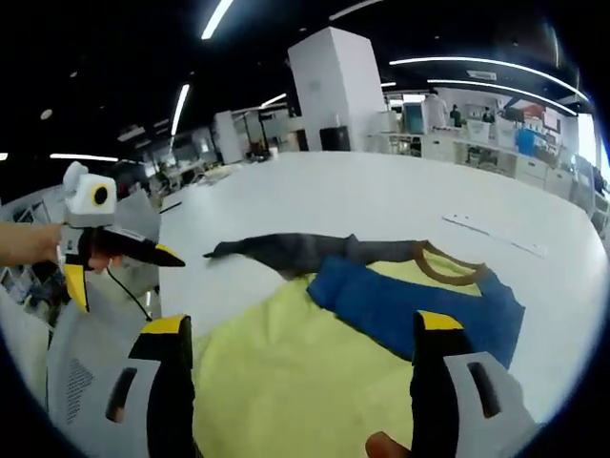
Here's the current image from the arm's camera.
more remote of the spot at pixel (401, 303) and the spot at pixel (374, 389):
The spot at pixel (401, 303)
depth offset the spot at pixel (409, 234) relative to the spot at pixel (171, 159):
-4720 mm
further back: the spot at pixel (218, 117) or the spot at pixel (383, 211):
The spot at pixel (218, 117)
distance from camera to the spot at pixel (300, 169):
1005 mm
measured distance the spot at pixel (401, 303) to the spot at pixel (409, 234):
182 mm
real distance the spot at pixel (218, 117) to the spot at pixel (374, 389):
7610 mm
